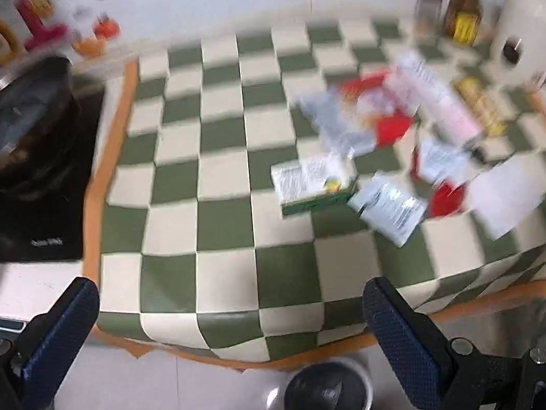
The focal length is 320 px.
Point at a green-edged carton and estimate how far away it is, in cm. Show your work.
Location: (314, 182)
Endpoints: (274, 192), (357, 173)
Size in the image = sqrt((357 - 274)^2 + (192 - 173)^2) = 85 px
Real size ≈ 11.4 cm
Depth = focal length * real size / size in the image = 320 * 11.4 / 85 = 42.9 cm
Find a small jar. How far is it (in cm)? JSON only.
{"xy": [430, 9], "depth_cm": 50.2}
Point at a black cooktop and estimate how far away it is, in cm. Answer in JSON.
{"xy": [42, 213], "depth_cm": 47.0}
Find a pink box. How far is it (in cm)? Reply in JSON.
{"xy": [440, 99], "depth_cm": 44.0}
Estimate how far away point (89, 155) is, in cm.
51.1
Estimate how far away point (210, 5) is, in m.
0.587
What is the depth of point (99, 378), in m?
1.007
